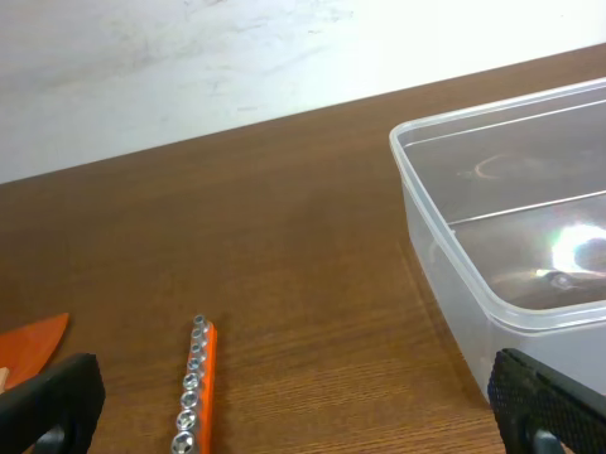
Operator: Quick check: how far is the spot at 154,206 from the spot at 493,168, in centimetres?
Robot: They're about 36.8cm apart.
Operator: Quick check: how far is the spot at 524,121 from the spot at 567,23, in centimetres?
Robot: They're about 39.7cm apart.
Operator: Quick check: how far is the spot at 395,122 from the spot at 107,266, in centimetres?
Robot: They're about 38.0cm apart.
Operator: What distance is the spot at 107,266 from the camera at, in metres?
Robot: Its depth is about 0.412m.
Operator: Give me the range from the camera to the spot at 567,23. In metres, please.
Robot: About 0.566m from the camera.
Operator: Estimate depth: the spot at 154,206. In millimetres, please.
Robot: Roughly 489mm.
